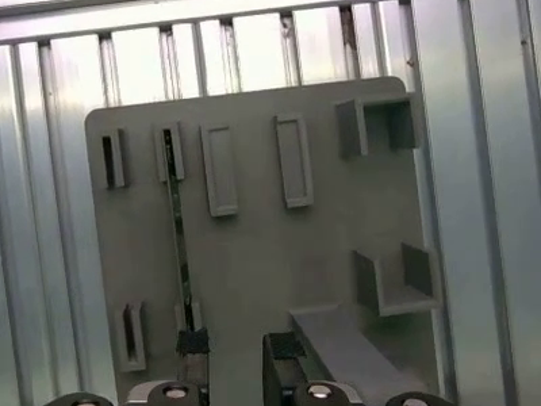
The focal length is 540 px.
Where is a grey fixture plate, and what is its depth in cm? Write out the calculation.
Position in the image: (281, 209)
Edges: (104, 276), (421, 238)
Size in pixels = √((421 − 104)² + (276 − 238)²) = 319 px
True size ≈ 20.5 cm
Depth = focal length × true size / size in pixels = 540 × 20.5 / 319 = 34.7 cm
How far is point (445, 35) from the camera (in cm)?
35.3
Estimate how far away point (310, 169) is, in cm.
34.1
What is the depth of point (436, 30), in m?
0.353
